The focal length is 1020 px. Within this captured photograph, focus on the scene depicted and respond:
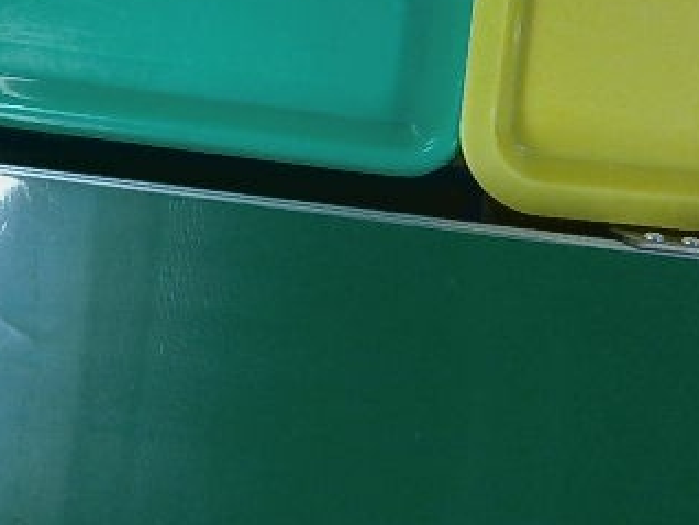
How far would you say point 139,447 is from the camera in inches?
15.75

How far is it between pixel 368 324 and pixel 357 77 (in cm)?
11.4

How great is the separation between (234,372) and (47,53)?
0.162 m

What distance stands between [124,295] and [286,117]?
10.5 cm

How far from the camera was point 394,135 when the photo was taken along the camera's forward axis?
0.430 meters

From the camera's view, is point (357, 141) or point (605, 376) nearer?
point (605, 376)

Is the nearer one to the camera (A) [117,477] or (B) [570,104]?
(A) [117,477]

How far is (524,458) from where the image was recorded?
398 millimetres

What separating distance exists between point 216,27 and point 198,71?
0.066 feet

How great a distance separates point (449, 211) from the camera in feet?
1.473

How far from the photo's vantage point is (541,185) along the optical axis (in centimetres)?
41.7

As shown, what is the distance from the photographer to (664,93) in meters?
0.437

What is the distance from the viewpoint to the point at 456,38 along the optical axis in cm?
41.6

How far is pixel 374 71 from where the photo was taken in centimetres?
43.8

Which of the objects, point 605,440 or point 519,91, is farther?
point 519,91

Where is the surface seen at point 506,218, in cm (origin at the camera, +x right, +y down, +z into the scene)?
(6.9, -1.9, 44.8)

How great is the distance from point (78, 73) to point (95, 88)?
0.010 metres

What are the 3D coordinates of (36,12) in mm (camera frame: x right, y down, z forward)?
(-133, -107, 434)

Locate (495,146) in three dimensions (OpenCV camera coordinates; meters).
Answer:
(0.060, -0.048, 0.414)

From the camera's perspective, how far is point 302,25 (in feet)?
1.425

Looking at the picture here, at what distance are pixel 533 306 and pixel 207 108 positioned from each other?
161mm
